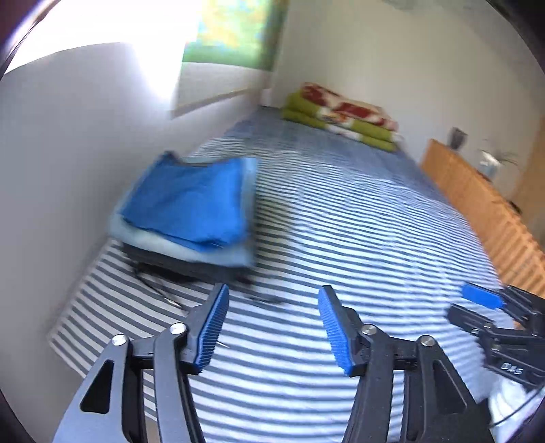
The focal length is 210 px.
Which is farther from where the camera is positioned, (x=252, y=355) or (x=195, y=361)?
(x=252, y=355)

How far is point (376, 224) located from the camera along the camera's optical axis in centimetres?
58.4

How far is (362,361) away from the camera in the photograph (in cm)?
6.0

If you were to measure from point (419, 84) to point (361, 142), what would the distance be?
3.426ft

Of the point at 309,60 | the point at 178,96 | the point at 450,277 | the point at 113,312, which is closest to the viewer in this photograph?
the point at 113,312

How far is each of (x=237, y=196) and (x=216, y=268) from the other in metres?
0.124

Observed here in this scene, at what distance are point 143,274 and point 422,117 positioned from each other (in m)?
2.361

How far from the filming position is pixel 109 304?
27.0cm

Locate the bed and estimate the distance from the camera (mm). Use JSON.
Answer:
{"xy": [358, 222], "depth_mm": 576}

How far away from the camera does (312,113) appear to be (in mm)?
1298

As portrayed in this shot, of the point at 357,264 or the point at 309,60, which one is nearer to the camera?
the point at 357,264

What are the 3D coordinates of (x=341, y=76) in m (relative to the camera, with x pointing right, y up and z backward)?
(0.601, 1.366, -1.400)

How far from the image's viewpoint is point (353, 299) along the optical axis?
38.2 centimetres

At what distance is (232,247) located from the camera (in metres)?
0.303

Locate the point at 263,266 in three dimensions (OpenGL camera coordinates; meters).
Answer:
(-0.020, -0.070, -0.407)

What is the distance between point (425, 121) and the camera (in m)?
1.448

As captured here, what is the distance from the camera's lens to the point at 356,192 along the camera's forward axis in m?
0.707

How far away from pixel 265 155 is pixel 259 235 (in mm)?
467
